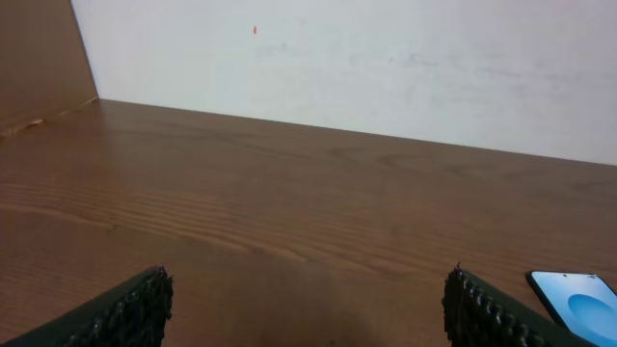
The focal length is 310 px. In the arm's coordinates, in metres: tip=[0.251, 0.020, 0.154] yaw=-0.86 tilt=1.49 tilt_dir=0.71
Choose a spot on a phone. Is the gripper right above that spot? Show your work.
Phone: pixel (576, 297)
Spot straight below the gripper: below the picture
Gap right in the picture ≈ 0.268 m
Gap up in the picture ≈ 0.130 m
Picture right, in the arm's axes = (cos(yaw), sin(yaw)) = (cos(-0.86), sin(-0.86)) = (0.652, -0.758)
Picture up, in the arm's axes = (-sin(yaw), cos(yaw)) = (0.758, 0.652)
Move = gap right × picture right + gap up × picture up = 0.268 × (0.652, -0.758) + 0.130 × (0.758, 0.652) = (0.273, -0.118) m
Goal = tip + move = (0.251, 0.020) + (0.273, -0.118) = (0.524, -0.098) m
Length of the move = √(0.273² + (-0.118)²) = 0.297 m
Lined up (within 0.02 m)? 0.297 ≥ 0.02, so no
